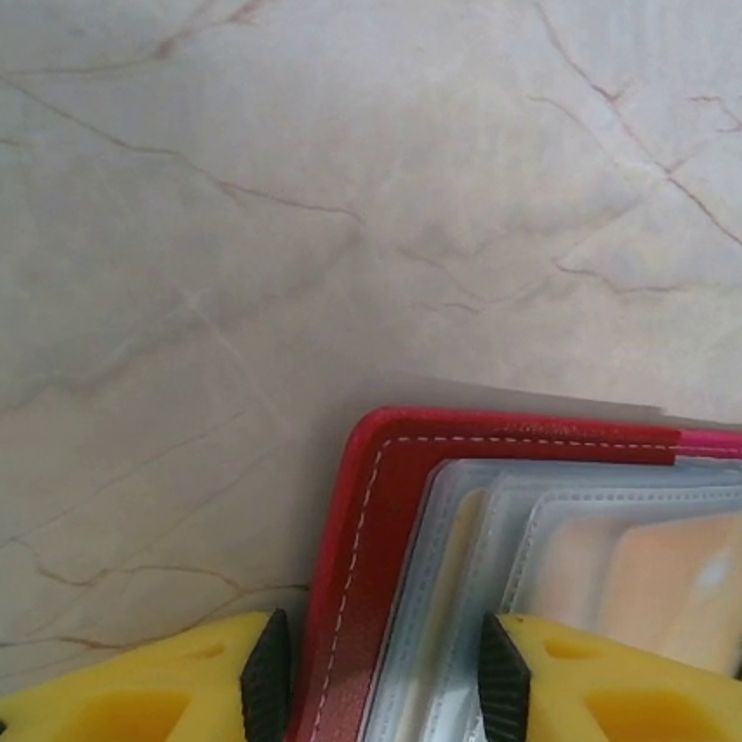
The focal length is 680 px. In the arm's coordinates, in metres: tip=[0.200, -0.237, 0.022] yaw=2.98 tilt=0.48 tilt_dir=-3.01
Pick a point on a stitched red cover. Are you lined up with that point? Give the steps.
Stitched red cover: pixel (393, 450)
Spot straight below the gripper: (386, 649)
Gap right in the picture ≈ 0.001 m
Gap up in the picture ≈ 0.029 m
Picture right, in the arm's axes = (cos(yaw), sin(yaw)) = (cos(2.98), sin(2.98)) = (-0.987, 0.161)
Picture up, in the arm's axes = (-sin(yaw), cos(yaw)) = (-0.161, -0.987)
Move = gap right · picture right + gap up · picture up = 0.001 · (-0.987, 0.161) + 0.029 · (-0.161, -0.987) = (-0.006, -0.028) m
Target = tip + move = (0.200, -0.237) + (-0.006, -0.028) = (0.194, -0.265) m
Length of the move = √((-0.006)² + (-0.028)²) = 0.029 m
Lined up (within 0.02 m)? 0.029 ≥ 0.02, so no
